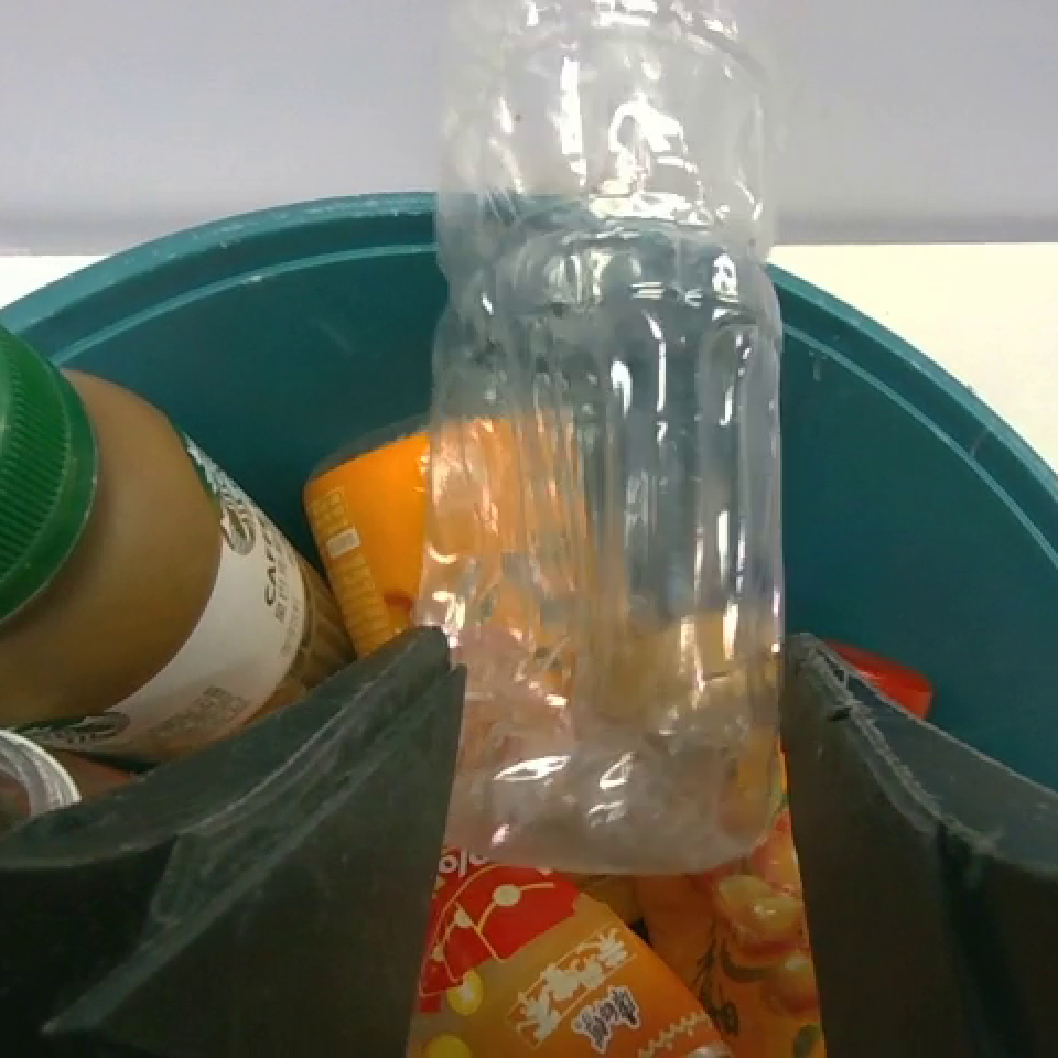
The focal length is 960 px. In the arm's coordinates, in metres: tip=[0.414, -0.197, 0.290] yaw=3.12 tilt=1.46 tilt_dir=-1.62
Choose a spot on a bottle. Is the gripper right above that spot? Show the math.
Bottle: at (600, 552)
Where the gripper would land: (612, 649)
Error right in the image: about -0.004 m
Error up in the image: about 0.013 m
Image right, in the arm's axes = (cos(yaw), sin(yaw)) = (cos(3.12), sin(3.12)) = (-1.000, 0.022)
Image up, in the arm's axes = (-sin(yaw), cos(yaw)) = (-0.022, -1.000)
Move = error right * image right + error up * image up = -0.004 * (-1.000, 0.022) + 0.013 * (-0.022, -1.000) = (0.004, -0.013) m
Target = tip + move = (0.414, -0.197) + (0.004, -0.013) = (0.418, -0.210) m
Distance to move = sqrt(0.004^2 + (-0.013)^2) = 0.014 m
Lined up (within 0.02 m)? 0.014 < 0.02, so yes
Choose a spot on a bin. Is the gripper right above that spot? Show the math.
Bin: at (256, 318)
Where the gripper would land: (612, 649)
Error right in the image: about -0.070 m
Error up in the image: about 0.072 m
Image right, in the arm's axes = (cos(yaw), sin(yaw)) = (cos(3.12), sin(3.12)) = (-1.000, 0.022)
Image up, in the arm's axes = (-sin(yaw), cos(yaw)) = (-0.022, -1.000)
Move = error right * image right + error up * image up = -0.070 * (-1.000, 0.022) + 0.072 * (-0.022, -1.000) = (0.068, -0.074) m
Target = tip + move = (0.414, -0.197) + (0.068, -0.074) = (0.482, -0.271) m
Distance to move = sqrt(0.068^2 + (-0.074)^2) = 0.100 m
Lined up (within 0.02 m)? 0.100 >= 0.02, so no
